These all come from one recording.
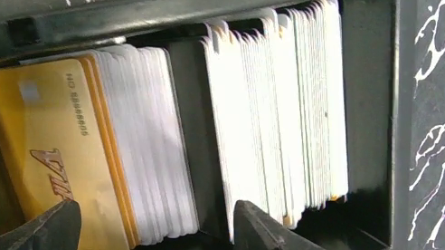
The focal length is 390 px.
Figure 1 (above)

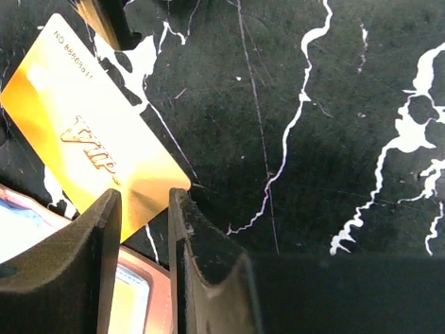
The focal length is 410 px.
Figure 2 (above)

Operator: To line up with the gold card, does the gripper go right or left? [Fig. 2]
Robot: Left.
